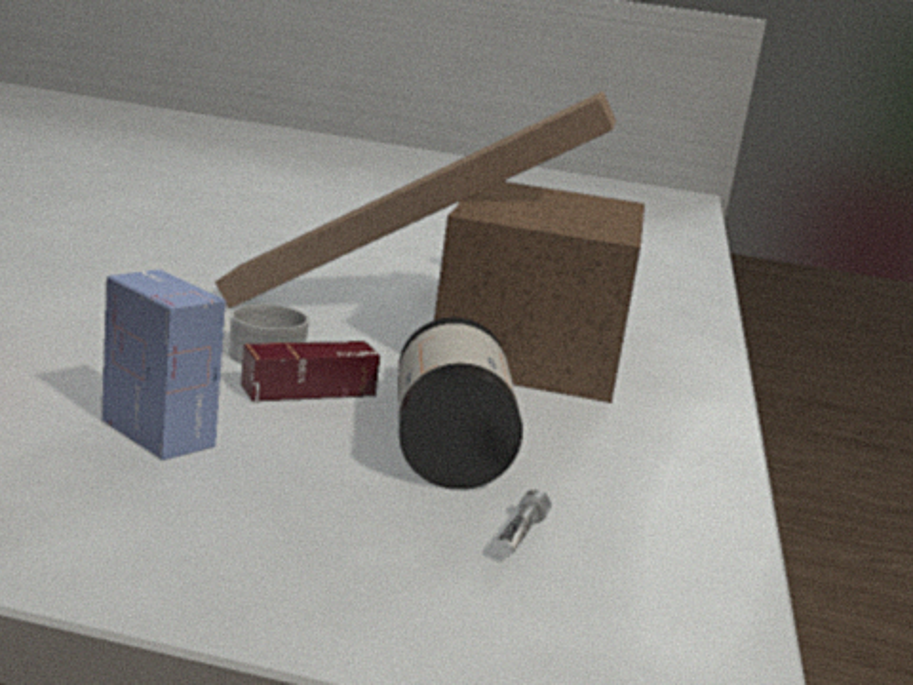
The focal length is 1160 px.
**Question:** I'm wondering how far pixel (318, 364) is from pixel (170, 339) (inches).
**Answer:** about 4.3 in

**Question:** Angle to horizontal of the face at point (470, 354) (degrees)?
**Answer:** about 5°

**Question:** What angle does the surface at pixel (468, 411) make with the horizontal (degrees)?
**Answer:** about 90°

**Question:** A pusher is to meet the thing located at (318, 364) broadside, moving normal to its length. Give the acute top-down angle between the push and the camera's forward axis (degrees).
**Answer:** about 25°

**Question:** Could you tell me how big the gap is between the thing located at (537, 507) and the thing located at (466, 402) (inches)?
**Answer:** about 0.7 in

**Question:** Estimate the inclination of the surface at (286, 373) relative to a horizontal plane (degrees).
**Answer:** about 90°

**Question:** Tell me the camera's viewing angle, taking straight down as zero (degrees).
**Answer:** about 71°

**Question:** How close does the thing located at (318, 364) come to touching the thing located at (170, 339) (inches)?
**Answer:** about 1.8 in

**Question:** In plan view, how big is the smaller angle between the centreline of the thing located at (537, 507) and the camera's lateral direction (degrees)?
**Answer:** about 70°

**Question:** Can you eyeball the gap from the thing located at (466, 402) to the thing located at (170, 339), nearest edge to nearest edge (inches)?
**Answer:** about 3.1 in

